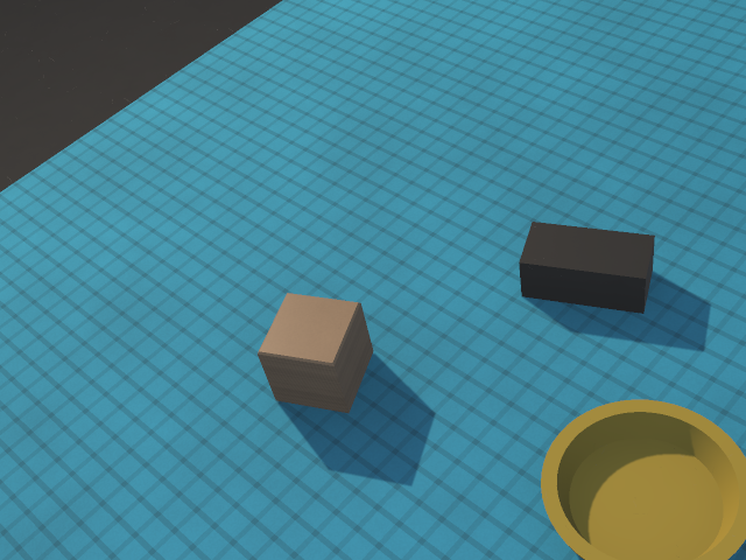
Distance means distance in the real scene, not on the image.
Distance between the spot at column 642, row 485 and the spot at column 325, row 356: 11.3 centimetres
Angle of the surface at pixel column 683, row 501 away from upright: 90 degrees
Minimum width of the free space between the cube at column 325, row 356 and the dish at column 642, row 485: 7.5 centimetres
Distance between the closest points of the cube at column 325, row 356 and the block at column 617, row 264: 6.2 centimetres
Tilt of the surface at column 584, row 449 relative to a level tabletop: 68 degrees
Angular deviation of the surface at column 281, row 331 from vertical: 90 degrees
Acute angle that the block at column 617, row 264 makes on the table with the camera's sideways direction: 19 degrees
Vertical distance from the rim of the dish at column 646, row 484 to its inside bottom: 1.0 centimetres
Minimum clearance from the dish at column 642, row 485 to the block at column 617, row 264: 4.9 centimetres
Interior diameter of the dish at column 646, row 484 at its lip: 5.4 centimetres
